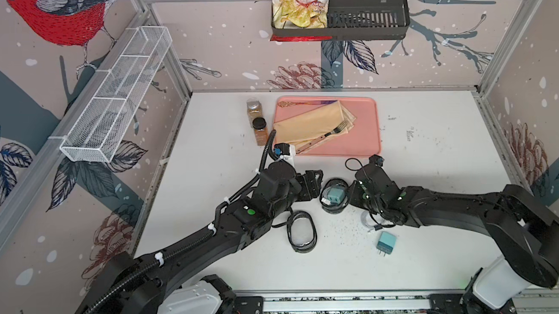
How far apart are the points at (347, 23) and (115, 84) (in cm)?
72.0
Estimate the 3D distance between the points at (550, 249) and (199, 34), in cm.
109.6
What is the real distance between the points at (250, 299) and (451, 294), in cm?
49.3
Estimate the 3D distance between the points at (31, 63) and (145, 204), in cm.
52.6
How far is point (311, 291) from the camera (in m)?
0.79
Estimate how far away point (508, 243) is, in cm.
45.2
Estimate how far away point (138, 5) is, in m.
0.95
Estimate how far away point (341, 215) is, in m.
0.90
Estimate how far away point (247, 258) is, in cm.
85.1
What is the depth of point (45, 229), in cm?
64.7
